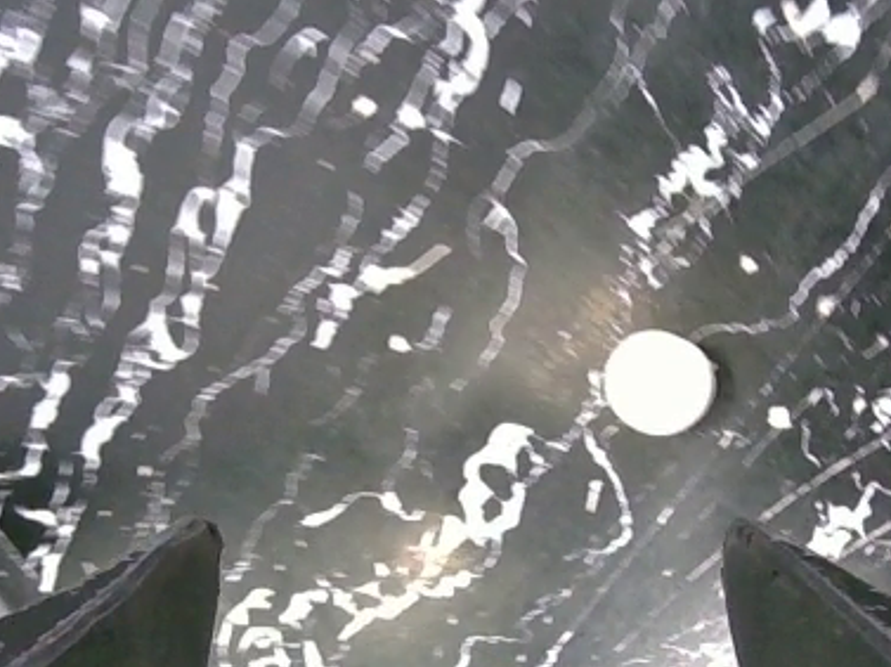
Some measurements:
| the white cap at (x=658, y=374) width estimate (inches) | 1.4 |
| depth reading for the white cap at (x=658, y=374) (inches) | 11.4 |
